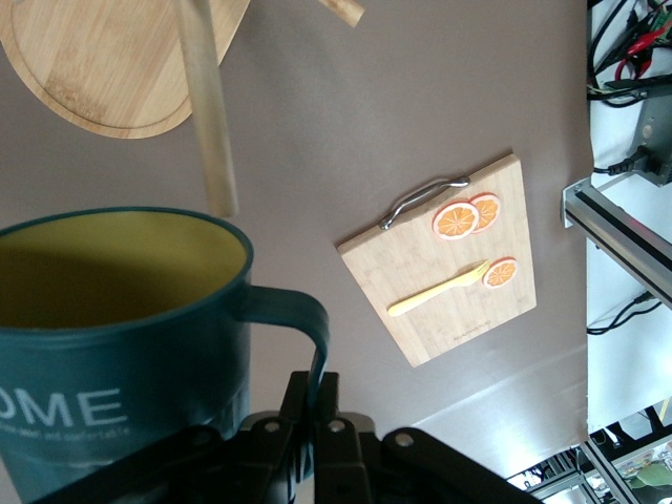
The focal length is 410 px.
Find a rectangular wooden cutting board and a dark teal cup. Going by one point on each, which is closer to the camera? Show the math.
Rectangular wooden cutting board: at (397, 261), depth ≈ 52.5 cm
Dark teal cup: at (129, 305), depth ≈ 16.6 cm
Depths: 16.6 < 52.5
Closer: dark teal cup
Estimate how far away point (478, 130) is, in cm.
44.7
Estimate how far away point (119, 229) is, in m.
0.152
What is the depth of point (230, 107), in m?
0.359
